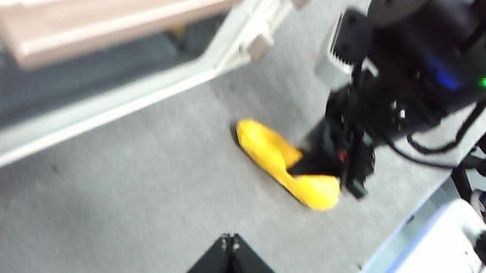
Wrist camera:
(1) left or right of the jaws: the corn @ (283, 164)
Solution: Right.
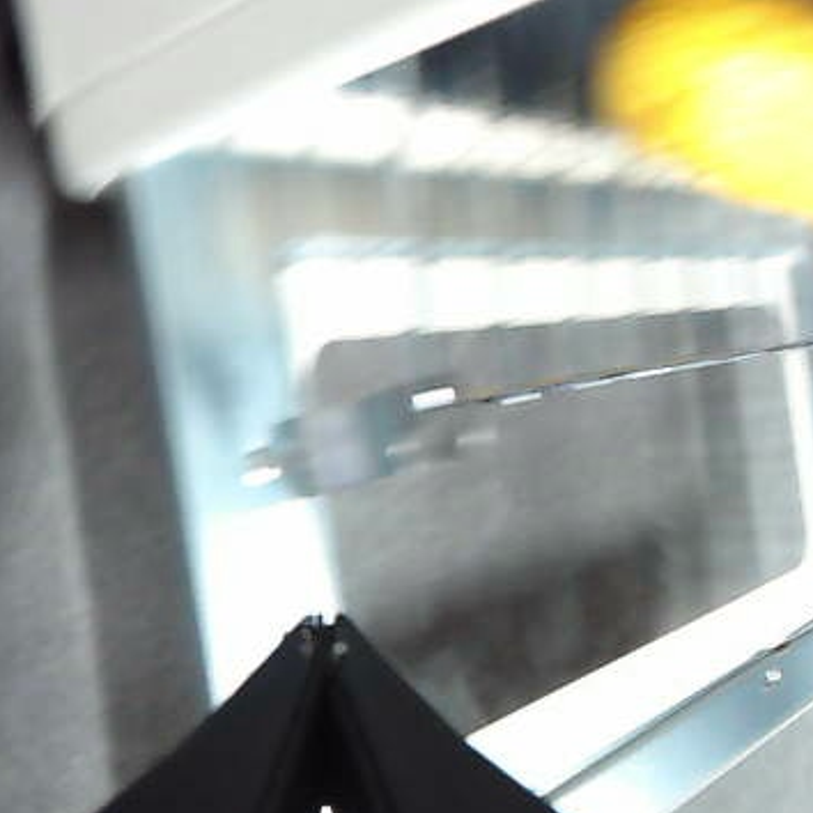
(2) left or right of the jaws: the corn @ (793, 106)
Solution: Right.
